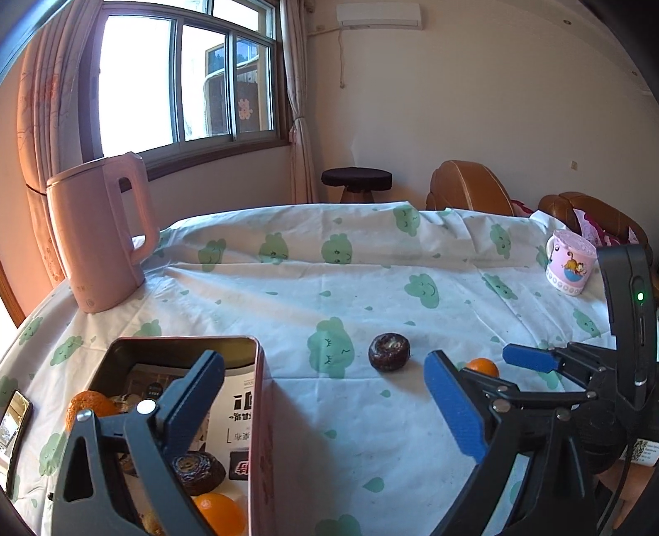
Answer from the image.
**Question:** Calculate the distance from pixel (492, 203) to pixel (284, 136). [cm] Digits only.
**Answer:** 180.6

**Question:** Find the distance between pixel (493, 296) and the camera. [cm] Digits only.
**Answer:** 28.8

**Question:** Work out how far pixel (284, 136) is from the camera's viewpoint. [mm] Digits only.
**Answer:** 2071

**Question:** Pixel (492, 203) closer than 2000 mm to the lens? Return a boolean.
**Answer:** True

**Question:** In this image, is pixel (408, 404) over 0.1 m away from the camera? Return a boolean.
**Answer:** True

